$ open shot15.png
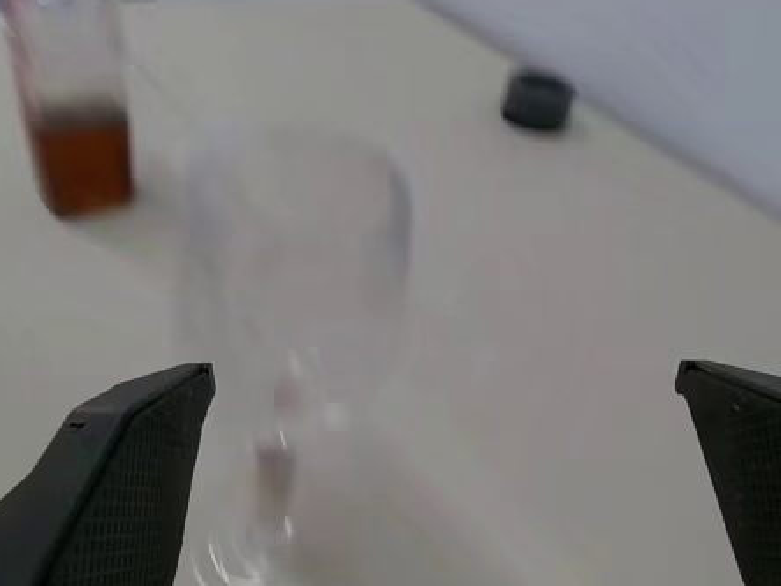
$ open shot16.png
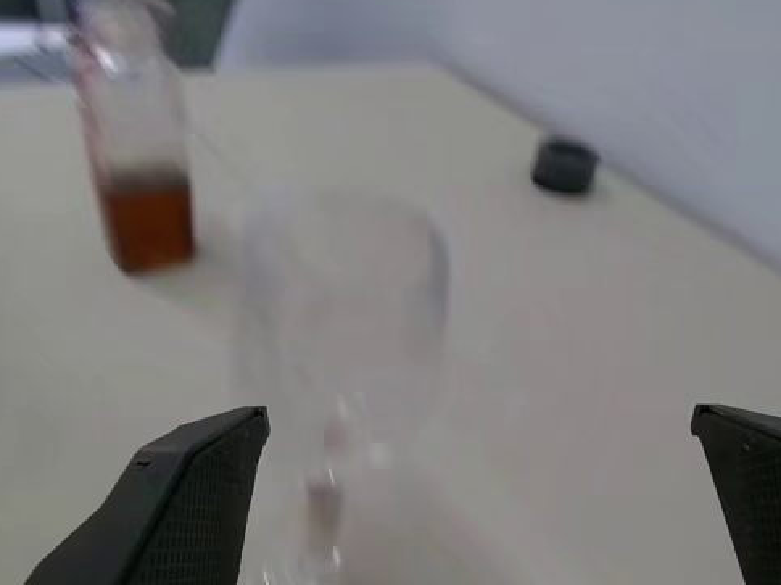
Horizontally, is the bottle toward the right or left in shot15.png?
left

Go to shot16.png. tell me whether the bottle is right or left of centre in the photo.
left

